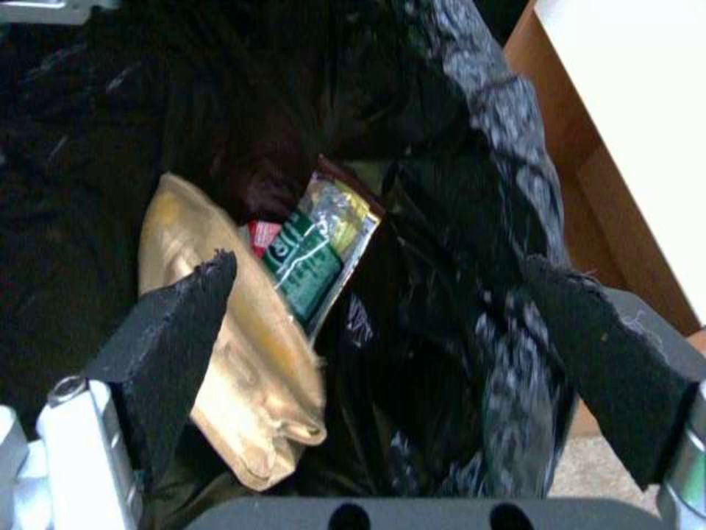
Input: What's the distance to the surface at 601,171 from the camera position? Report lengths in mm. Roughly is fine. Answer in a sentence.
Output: It's roughly 699 mm from the lens.
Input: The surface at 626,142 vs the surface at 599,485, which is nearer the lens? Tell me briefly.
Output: The surface at 626,142, by the look of it.
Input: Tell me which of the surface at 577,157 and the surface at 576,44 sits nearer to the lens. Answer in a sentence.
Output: It's the surface at 576,44.
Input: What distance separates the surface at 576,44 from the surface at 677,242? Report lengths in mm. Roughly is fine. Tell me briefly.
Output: Straight line: 209 mm.
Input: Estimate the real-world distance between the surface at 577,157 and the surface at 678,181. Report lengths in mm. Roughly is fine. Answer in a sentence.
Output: I'd say 427 mm.
